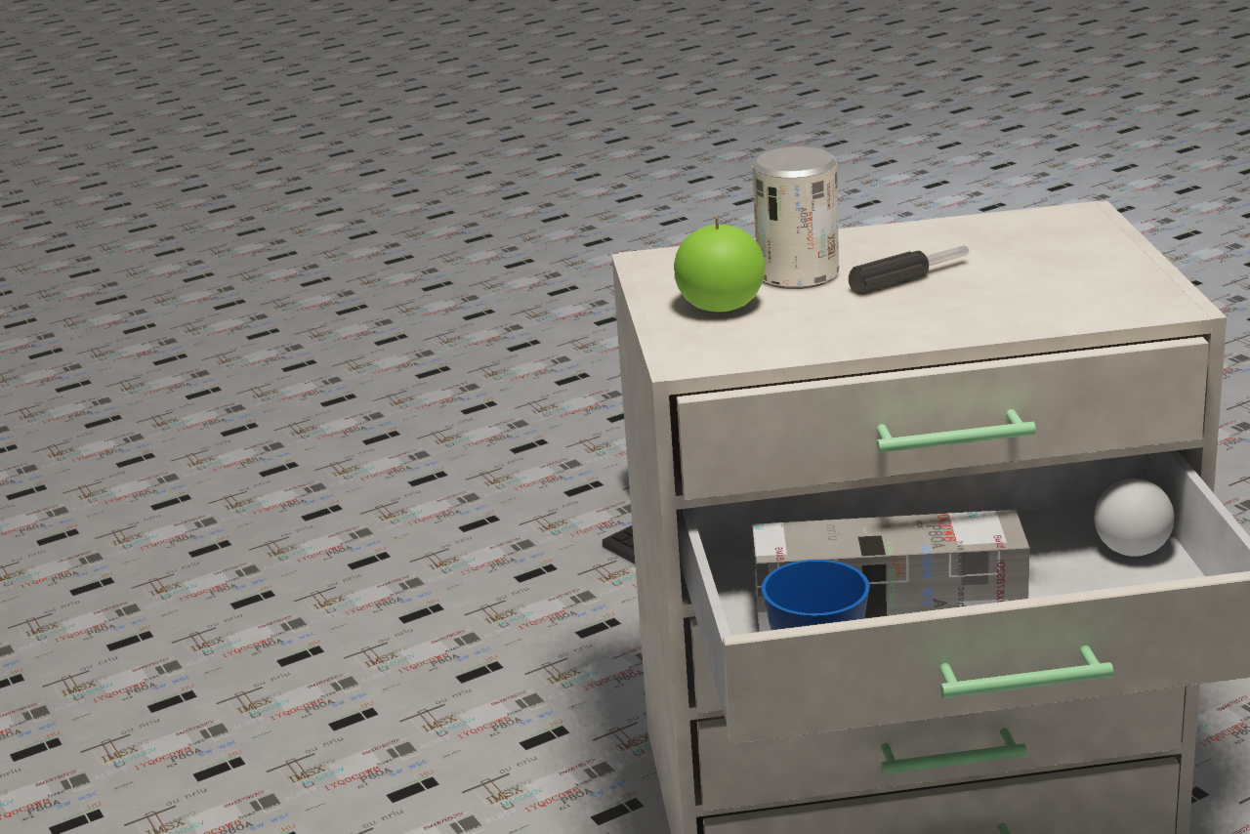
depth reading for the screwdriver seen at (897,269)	5.6 feet
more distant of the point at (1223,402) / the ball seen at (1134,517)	the point at (1223,402)
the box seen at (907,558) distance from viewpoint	5.2 feet
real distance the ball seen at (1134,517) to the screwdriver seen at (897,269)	1.0 feet
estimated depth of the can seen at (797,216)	5.6 feet
